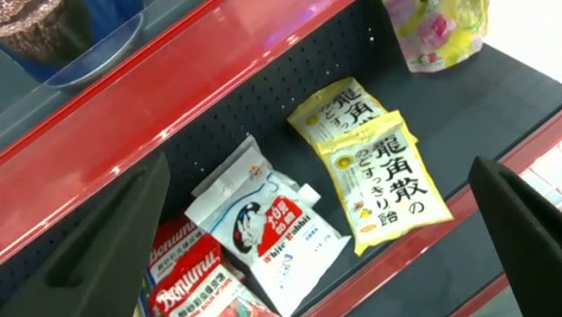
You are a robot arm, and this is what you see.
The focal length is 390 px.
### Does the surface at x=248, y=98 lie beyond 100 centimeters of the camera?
no

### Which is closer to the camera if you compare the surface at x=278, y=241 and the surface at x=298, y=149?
the surface at x=278, y=241

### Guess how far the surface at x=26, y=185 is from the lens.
18.9 centimeters

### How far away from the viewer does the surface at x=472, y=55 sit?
63.4 centimeters

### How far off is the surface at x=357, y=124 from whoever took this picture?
60.9 centimeters

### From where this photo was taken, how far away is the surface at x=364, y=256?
51.1 centimeters

